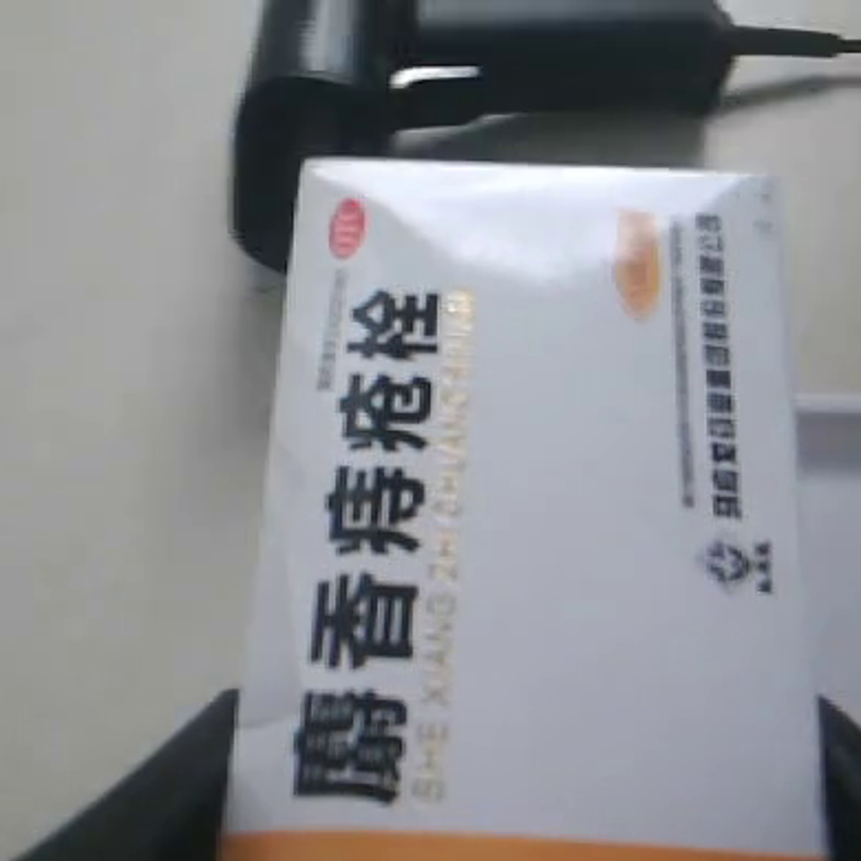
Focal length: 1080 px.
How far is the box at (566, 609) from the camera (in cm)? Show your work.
Actual size ≈ 5.1 cm
Opposite edges: (257, 609), (802, 609)
Apparent size = 802 − 257 = 545 px
Distance from the camera = focal length × actual size / apparent size = 1080 × 5.1 / 545 = 10.1 cm
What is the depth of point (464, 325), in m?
0.110
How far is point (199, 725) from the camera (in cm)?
10.4
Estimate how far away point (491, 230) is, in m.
0.114
